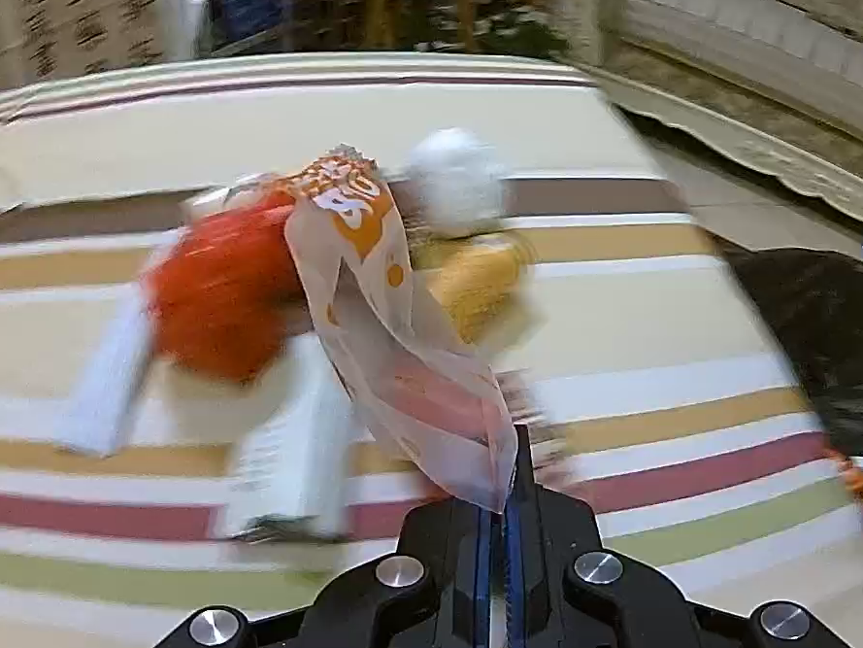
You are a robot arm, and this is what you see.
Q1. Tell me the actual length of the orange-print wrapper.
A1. 69 millimeters

